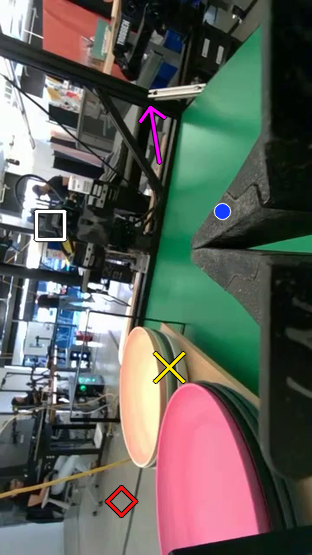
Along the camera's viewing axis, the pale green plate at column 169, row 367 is 0.355 m out.
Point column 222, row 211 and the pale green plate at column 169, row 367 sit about 0.309 m from each other.
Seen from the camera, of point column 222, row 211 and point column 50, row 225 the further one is point column 50, row 225.
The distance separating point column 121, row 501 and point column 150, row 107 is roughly 3.871 m.
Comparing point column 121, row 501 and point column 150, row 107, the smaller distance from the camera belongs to point column 150, row 107.
